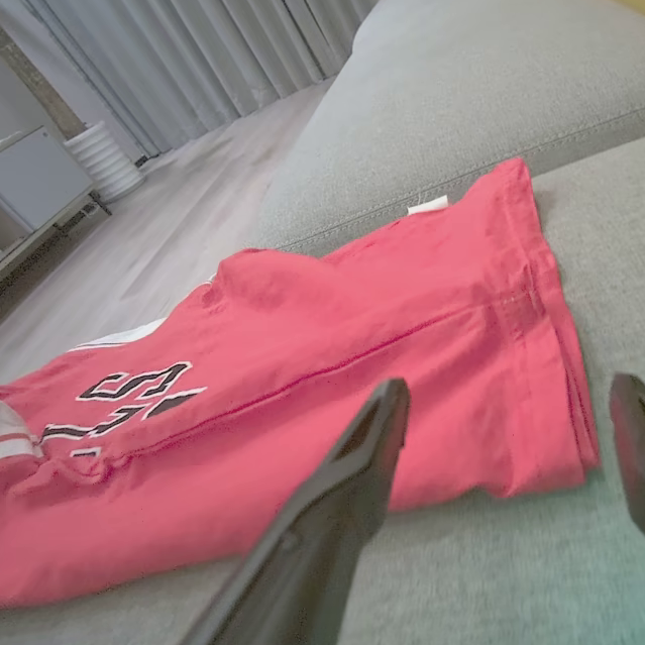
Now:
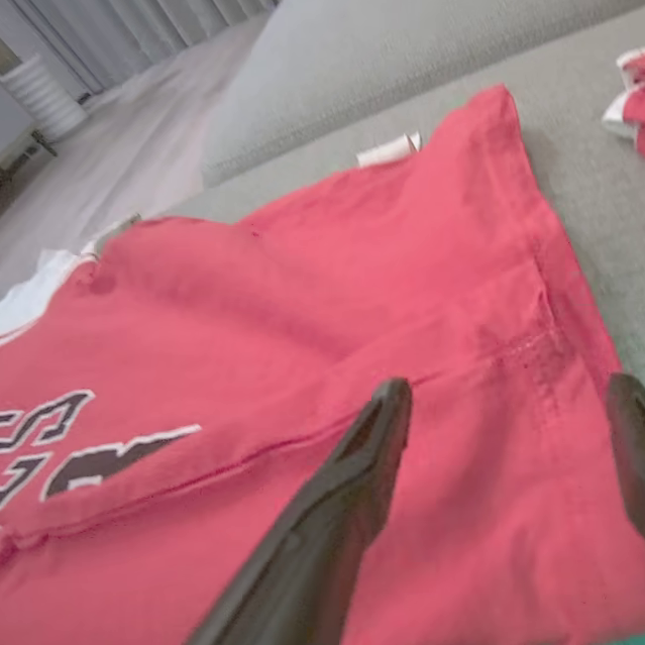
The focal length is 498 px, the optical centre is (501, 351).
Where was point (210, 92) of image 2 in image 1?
[259, 160]
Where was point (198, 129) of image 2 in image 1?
[245, 195]
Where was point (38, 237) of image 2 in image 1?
[87, 292]
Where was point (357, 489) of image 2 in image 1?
on the gripper
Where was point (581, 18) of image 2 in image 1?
[638, 115]
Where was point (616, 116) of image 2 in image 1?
out of view
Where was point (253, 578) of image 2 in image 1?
on the gripper
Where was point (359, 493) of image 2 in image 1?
on the gripper
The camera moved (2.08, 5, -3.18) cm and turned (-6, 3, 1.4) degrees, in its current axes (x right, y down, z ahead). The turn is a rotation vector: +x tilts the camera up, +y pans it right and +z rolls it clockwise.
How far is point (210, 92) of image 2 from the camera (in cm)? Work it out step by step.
Same point in image 1: (259, 160)
Lens distortion: small
Corrected for the turn = (259, 160) rotated by (6, -3, -1.4) degrees = (208, 98)
Shift in y = 98 - 92 = 6 px, too small to triangulate
Depth by eye: about 208.0 cm
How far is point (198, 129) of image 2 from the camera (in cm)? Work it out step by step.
Same point in image 1: (245, 195)
Lens distortion: small
Corrected for the turn = (245, 195) rotated by (6, -3, -1.4) degrees = (195, 137)
Shift in y = 137 - 129 = 8 px, too small to triangulate
Depth by eye: about 180.0 cm
